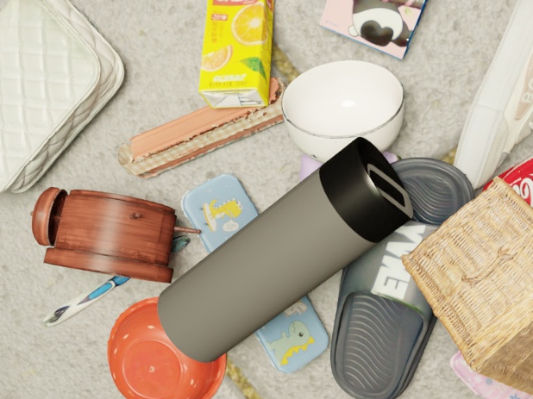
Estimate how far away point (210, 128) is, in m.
0.761
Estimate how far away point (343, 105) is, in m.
0.707
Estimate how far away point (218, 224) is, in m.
0.757
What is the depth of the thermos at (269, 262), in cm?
69.9
